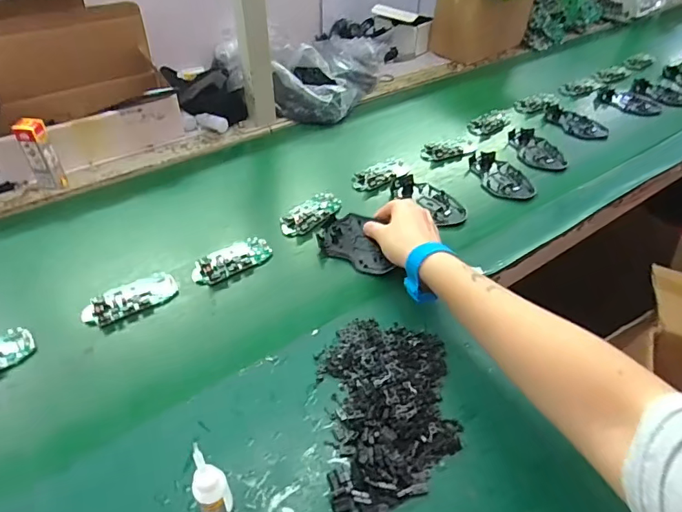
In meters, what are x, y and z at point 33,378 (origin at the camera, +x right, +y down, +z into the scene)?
(-0.296, 0.118, 0.445)

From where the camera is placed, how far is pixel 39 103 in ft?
2.319

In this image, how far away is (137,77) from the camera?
2.502ft

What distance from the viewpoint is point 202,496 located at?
1.075 feet

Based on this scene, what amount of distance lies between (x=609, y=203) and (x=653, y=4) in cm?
117.8

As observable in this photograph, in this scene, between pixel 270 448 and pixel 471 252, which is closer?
pixel 270 448

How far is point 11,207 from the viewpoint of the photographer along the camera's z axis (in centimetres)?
63.9

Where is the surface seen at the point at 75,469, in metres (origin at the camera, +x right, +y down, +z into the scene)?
(-0.221, 0.178, 0.386)

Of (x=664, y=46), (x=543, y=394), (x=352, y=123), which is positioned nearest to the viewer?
(x=543, y=394)

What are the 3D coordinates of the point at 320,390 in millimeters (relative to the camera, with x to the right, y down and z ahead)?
(-20, 128, 440)

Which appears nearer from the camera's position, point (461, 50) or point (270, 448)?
point (270, 448)

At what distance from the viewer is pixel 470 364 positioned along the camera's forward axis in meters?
0.473

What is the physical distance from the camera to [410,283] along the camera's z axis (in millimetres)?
486

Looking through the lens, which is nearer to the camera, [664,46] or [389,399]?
[389,399]

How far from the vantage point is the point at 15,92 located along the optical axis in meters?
0.683

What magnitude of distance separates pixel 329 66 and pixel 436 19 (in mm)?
379

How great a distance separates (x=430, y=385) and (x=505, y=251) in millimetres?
230

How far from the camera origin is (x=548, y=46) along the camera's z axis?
116.0 centimetres

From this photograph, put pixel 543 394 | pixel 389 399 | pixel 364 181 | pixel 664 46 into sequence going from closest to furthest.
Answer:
pixel 543 394 < pixel 389 399 < pixel 364 181 < pixel 664 46

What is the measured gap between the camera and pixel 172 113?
0.758m

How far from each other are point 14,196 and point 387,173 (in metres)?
0.538

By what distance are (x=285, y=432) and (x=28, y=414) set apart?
0.760ft

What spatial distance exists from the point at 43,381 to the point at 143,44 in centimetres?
54.8
